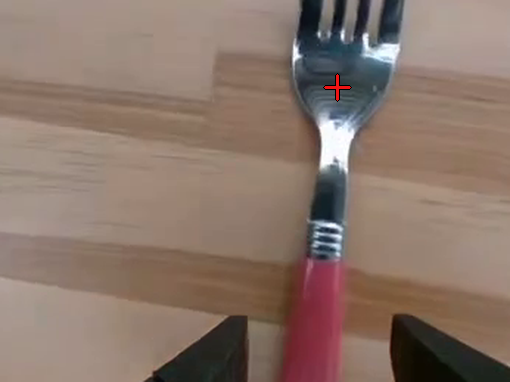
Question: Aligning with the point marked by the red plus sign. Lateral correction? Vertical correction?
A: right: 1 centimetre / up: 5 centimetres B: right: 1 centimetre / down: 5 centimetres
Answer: A

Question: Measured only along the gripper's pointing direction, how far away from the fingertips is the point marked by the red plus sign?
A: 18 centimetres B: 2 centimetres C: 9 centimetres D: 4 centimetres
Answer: D

